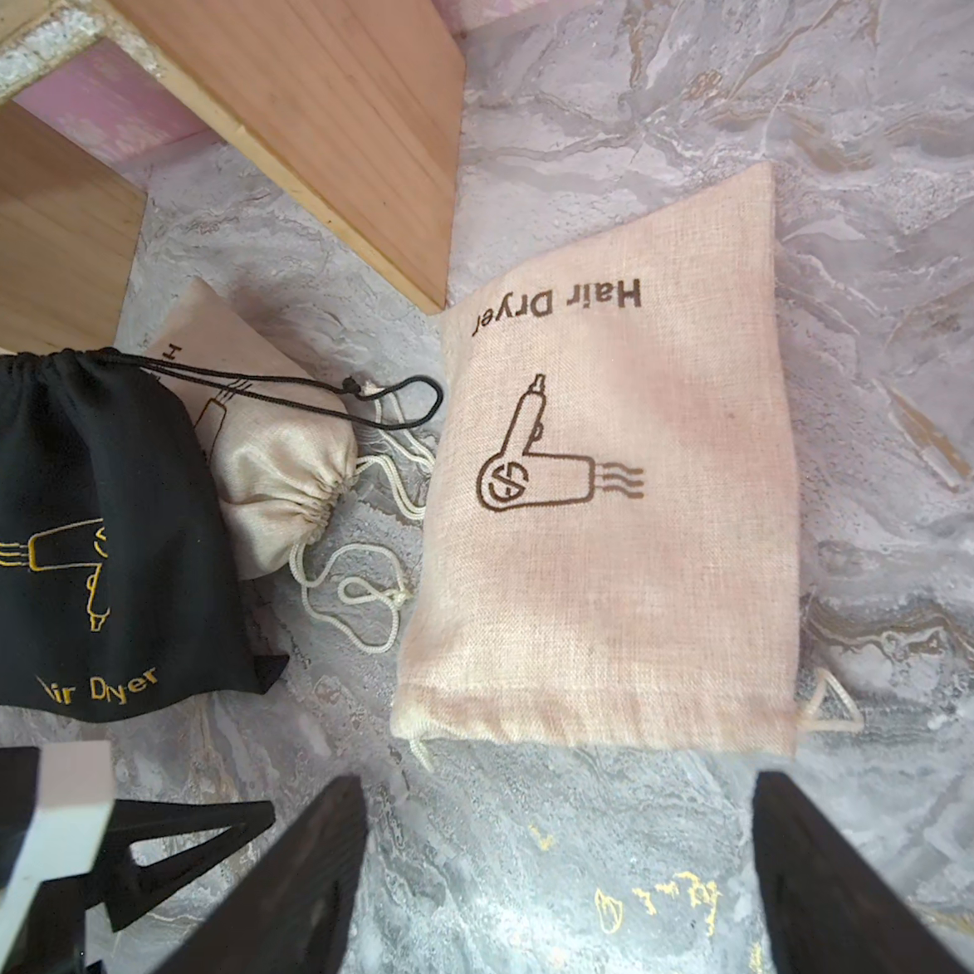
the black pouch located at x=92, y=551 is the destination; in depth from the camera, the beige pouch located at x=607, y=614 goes farther
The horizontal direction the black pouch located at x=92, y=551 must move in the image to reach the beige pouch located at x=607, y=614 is right.
